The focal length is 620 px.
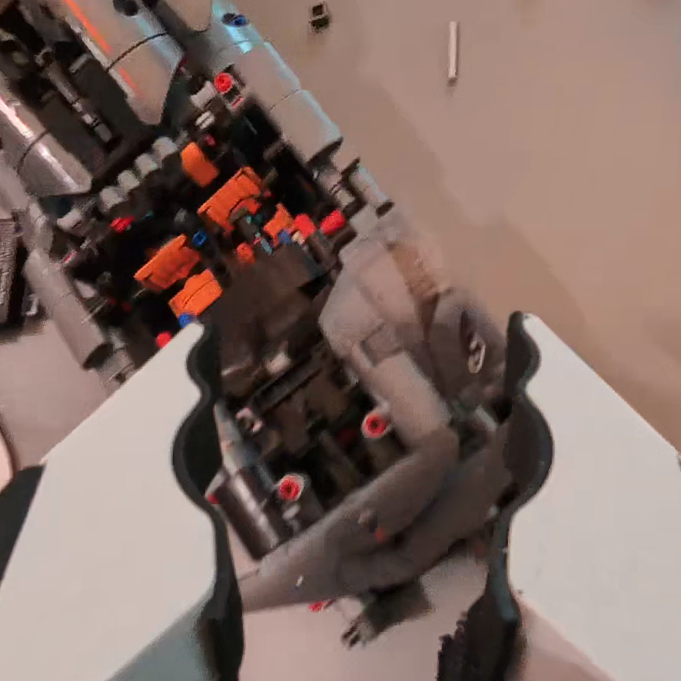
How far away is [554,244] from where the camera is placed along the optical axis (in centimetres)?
21.0

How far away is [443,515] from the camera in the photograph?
171 mm

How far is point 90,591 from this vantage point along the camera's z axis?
0.232ft

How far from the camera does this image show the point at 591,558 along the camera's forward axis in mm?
72

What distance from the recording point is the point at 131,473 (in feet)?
0.29

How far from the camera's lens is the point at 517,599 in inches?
2.67

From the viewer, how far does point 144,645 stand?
64mm
